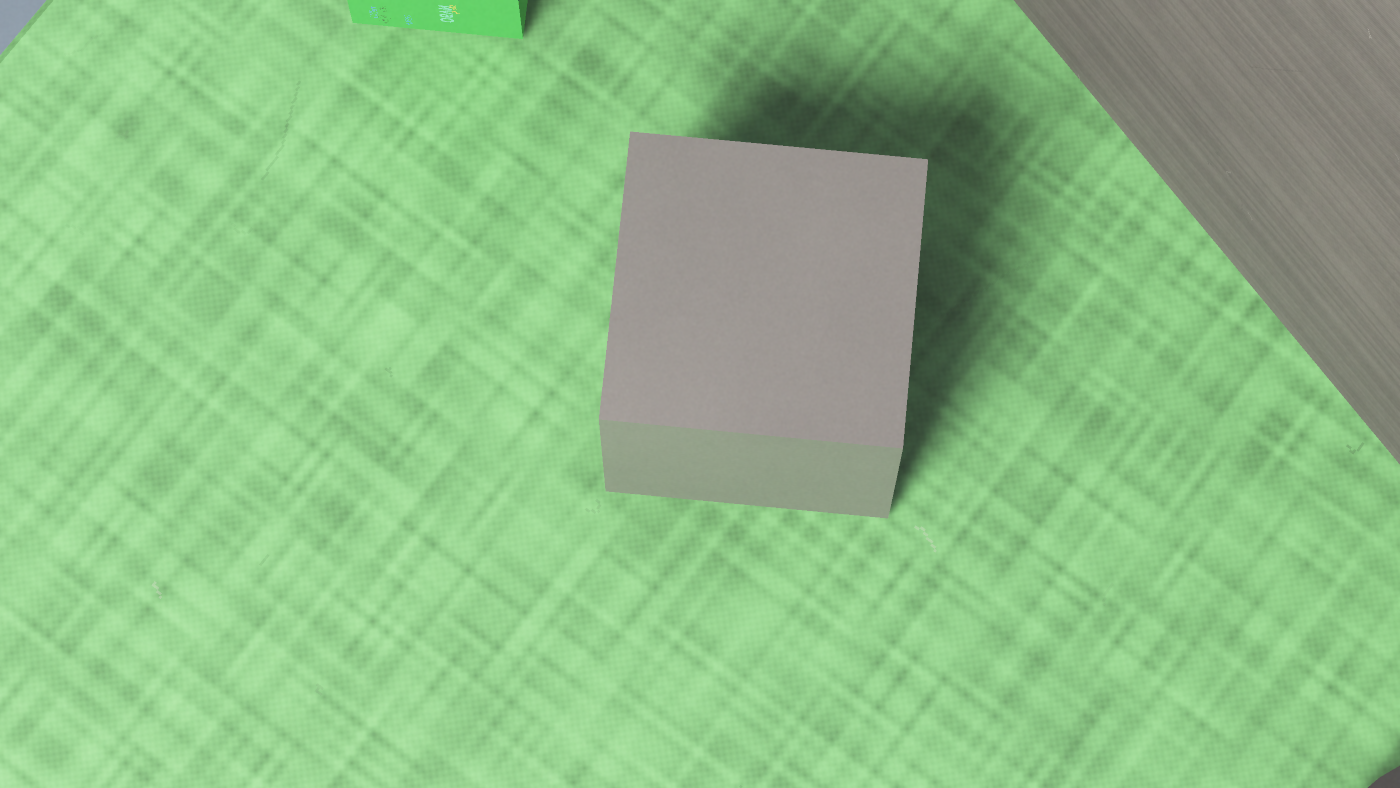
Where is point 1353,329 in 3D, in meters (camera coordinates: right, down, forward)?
(0.131, -0.013, 0.773)

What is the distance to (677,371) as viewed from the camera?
2.447 feet

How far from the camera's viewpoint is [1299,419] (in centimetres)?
80.4

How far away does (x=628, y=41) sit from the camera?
826 mm

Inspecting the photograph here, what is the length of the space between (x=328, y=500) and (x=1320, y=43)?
0.234 metres

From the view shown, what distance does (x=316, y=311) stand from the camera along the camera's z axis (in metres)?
0.810

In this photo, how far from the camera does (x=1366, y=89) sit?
0.685 metres

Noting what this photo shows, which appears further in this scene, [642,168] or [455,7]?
[455,7]

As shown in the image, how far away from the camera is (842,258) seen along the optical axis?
752 mm

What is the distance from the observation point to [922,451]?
2.633 feet

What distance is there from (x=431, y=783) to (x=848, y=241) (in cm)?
14.1

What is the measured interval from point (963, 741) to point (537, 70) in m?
0.170

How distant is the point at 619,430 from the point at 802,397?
0.036m

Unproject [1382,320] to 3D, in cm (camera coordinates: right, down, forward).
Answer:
(13.4, -1.4, 75.5)

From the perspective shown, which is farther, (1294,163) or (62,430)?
(62,430)

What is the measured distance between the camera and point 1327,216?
744 millimetres
